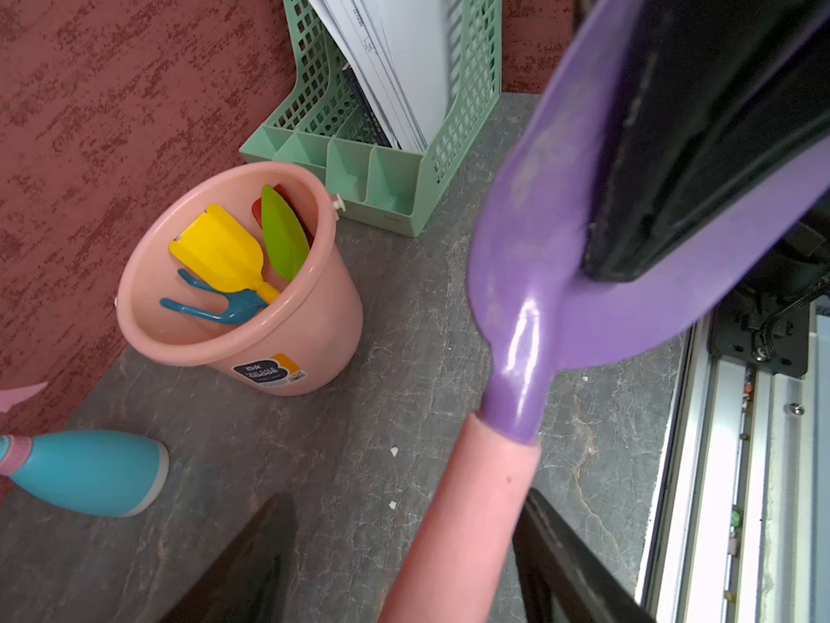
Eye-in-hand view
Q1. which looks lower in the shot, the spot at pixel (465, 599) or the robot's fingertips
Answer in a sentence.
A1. The spot at pixel (465, 599) is lower in the shot.

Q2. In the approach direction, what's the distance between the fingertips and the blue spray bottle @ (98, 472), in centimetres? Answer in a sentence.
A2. The approach-axis offset between the TCP and the blue spray bottle @ (98, 472) is 19.0 centimetres.

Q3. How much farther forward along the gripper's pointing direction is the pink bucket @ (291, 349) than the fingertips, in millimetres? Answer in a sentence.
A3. In the pointing direction, the distance still to close between the jaws and the pink bucket @ (291, 349) is 217 millimetres.

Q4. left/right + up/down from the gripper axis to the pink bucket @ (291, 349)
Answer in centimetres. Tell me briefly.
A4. Go 10.6 centimetres left and 9.3 centimetres down.

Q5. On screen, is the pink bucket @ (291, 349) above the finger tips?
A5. Yes.

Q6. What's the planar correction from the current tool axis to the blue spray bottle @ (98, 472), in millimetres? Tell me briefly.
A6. Go 317 millimetres left and 217 millimetres down.

